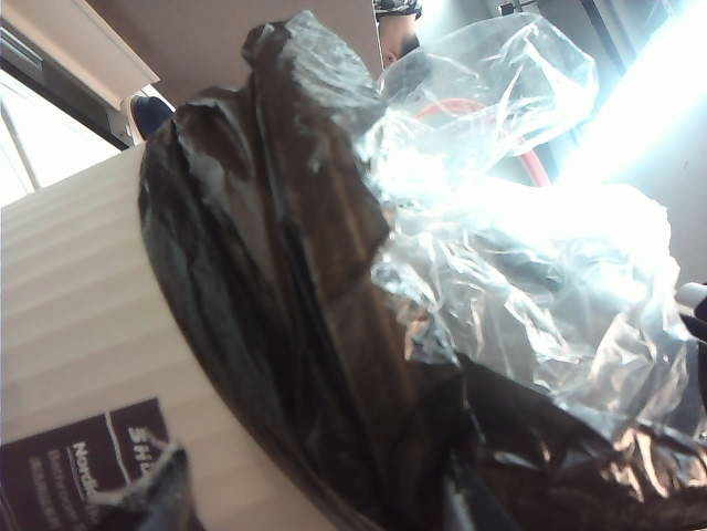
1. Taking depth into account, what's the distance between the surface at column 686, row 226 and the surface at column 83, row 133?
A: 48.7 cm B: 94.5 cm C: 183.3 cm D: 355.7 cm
D
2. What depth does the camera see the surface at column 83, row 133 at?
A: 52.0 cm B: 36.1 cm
A
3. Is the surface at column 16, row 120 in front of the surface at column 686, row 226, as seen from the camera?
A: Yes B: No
A
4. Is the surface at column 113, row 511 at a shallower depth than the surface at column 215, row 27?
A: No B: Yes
B
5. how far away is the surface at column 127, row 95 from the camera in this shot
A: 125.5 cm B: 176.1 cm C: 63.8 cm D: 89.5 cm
C
